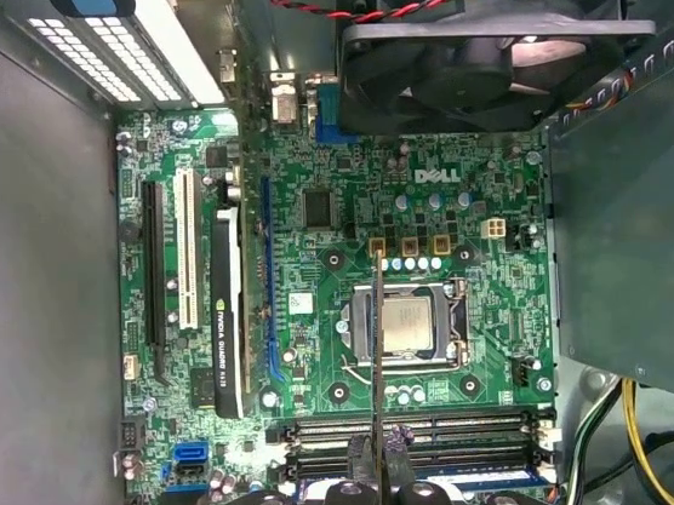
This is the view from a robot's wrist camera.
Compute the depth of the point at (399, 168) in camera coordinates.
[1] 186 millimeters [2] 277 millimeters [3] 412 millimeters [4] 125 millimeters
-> 2
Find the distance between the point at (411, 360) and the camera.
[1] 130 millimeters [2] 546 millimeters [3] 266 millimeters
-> 3
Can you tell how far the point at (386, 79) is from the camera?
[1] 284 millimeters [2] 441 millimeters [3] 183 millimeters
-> 3
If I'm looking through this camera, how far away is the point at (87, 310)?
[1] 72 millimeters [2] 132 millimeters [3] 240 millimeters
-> 3
